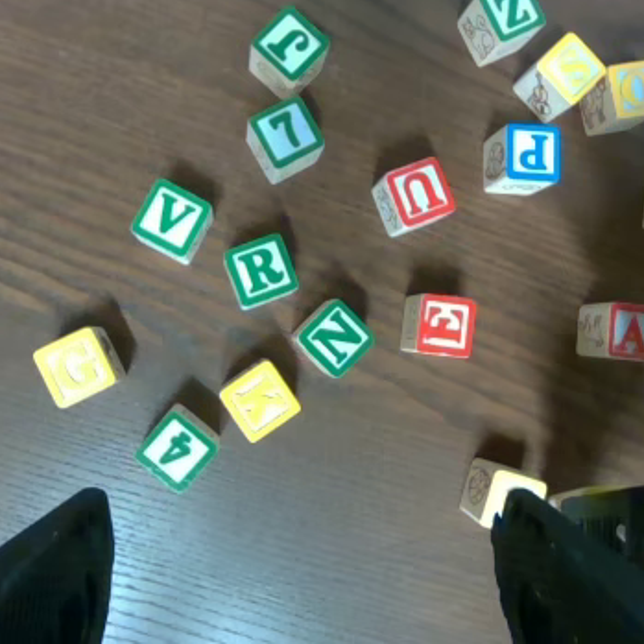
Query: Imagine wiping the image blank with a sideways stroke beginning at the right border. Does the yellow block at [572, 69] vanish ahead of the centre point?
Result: yes
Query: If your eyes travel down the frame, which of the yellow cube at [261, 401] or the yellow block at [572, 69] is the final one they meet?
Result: the yellow cube
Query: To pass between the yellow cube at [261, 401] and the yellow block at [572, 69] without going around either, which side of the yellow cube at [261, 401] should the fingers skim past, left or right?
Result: right
